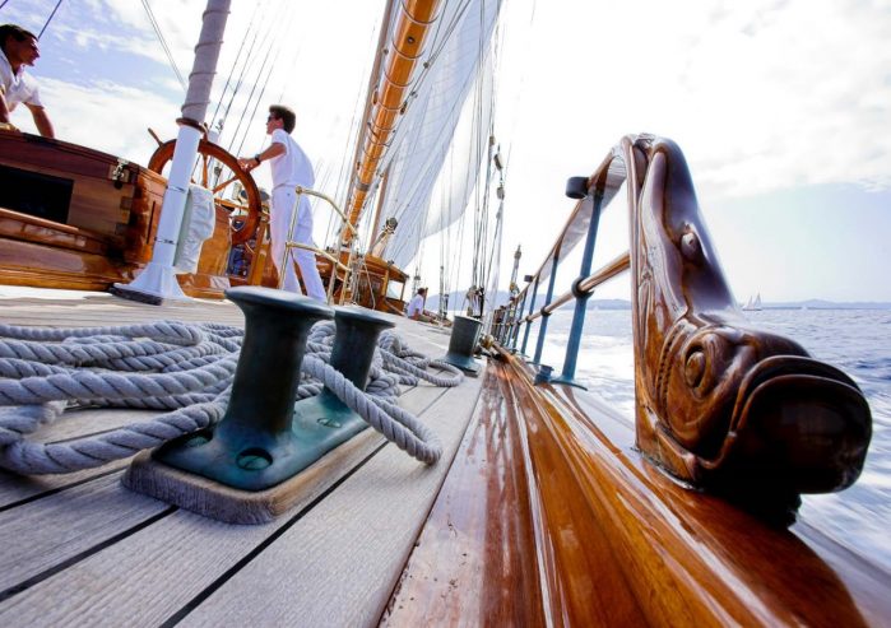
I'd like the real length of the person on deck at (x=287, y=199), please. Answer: It's 1.59 m long.
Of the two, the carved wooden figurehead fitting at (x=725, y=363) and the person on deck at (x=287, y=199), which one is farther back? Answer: Looks like the person on deck.
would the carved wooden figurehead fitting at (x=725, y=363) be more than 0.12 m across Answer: yes
